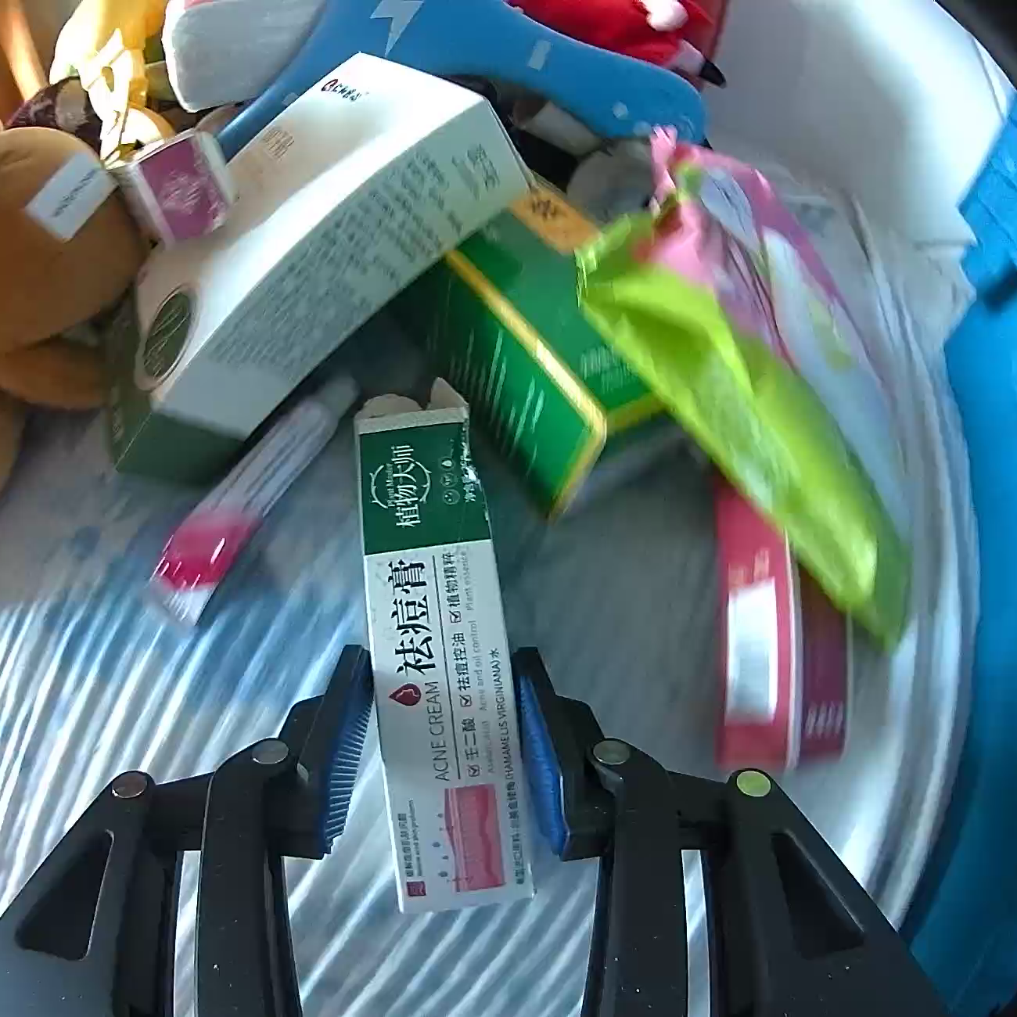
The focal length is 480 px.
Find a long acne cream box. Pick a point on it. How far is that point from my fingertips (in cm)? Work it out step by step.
Where the fingertips would meet: pixel (449, 667), depth ≈ 12.9 cm
Long acne cream box: pixel (443, 666), depth ≈ 11.2 cm
Ahead = object depth - fingertip depth = 11.2 - 12.9 = -1.7 cm
Right of the fingertips ≈ -0.1 cm
Down from the fingertips ≈ -0.5 cm
Straight-line distance = √(ahead² + right² + down²) = √((-1.7)² + (-0.1)² + (-0.5)²) = 1.8 cm
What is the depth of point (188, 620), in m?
0.135
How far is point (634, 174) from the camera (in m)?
0.178
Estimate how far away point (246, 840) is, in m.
0.055
